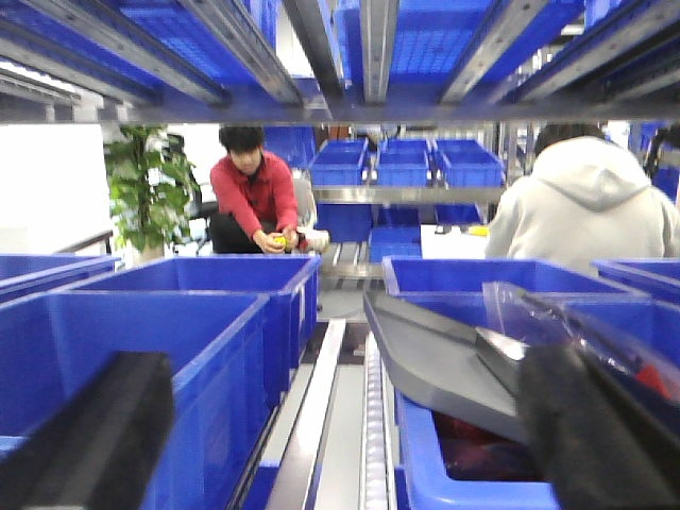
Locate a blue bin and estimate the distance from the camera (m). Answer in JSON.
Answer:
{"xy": [138, 325], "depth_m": 0.791}

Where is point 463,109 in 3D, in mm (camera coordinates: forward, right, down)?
(1021, 241, -247)

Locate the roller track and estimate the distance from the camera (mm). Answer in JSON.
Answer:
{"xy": [371, 424], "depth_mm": 718}

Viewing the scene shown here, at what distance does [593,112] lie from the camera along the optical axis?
1001mm

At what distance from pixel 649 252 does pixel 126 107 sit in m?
1.400

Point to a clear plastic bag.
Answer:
(553, 313)

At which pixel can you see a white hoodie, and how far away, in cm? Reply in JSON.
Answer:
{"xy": [583, 207], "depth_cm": 149.7}

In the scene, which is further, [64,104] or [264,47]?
[64,104]

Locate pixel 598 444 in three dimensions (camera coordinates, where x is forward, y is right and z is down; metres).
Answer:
(0.092, 0.045, 0.036)

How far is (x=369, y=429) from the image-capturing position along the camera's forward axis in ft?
2.313

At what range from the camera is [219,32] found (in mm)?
634

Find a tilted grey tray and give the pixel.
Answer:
(436,355)

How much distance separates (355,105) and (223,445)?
0.692 meters

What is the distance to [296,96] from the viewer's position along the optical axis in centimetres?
97.5

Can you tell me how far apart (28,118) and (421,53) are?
82.4cm

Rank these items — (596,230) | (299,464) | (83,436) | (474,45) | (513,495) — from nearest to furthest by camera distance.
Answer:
(83,436) → (513,495) → (299,464) → (474,45) → (596,230)

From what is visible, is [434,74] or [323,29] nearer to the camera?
[323,29]

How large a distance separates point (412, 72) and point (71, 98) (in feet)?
2.270

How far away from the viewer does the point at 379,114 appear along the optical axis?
104.0 centimetres

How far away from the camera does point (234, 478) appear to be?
59.5 centimetres

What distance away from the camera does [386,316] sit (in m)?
0.671

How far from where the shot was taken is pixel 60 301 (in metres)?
0.791
